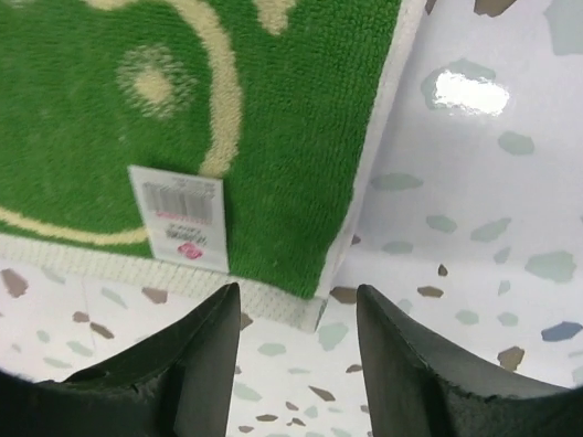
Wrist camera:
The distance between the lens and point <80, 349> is 235 millimeters.
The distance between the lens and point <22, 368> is 257 millimeters.
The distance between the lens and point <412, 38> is 115 millimeters.
